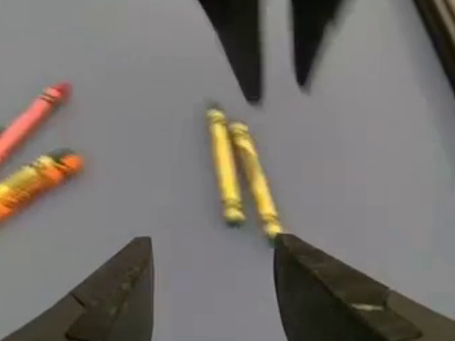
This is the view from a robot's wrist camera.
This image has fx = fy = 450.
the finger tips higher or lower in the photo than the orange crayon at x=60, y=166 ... lower
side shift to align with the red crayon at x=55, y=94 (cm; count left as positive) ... +8.3
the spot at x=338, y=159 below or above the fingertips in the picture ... above
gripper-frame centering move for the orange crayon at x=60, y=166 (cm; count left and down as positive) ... [+7.3, +2.1]
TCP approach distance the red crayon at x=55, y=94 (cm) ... 18.4
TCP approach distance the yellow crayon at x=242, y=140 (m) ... 0.174
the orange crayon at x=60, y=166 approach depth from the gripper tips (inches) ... 5.6
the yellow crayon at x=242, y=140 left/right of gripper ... right
